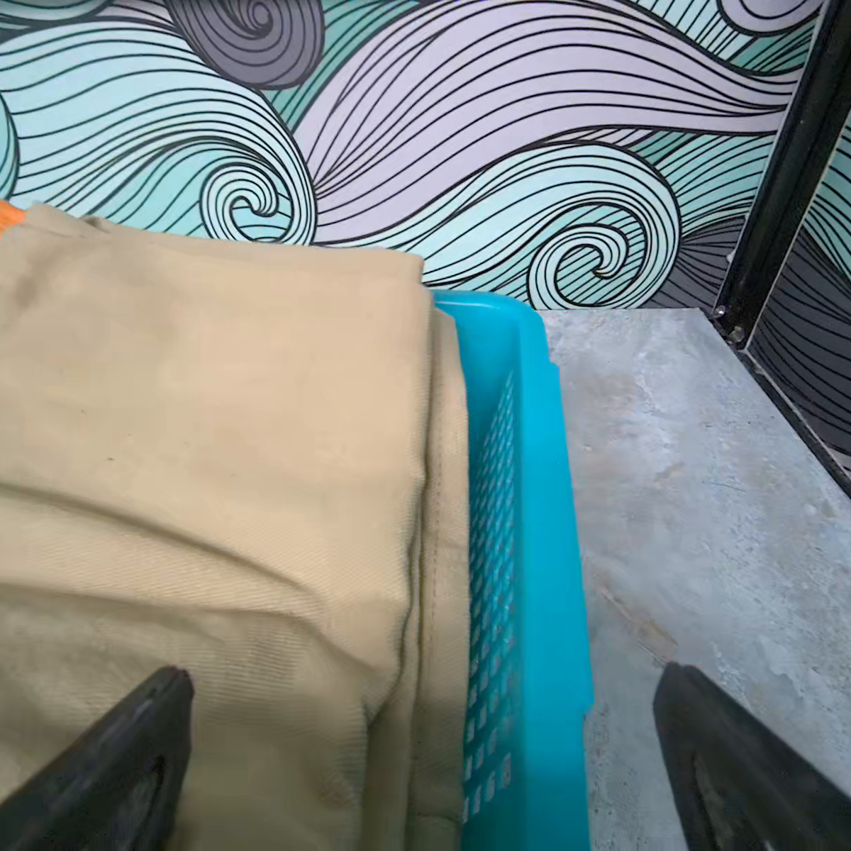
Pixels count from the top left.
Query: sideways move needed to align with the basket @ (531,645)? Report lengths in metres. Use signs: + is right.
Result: +0.030
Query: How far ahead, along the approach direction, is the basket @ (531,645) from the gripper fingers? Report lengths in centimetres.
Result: 2.4
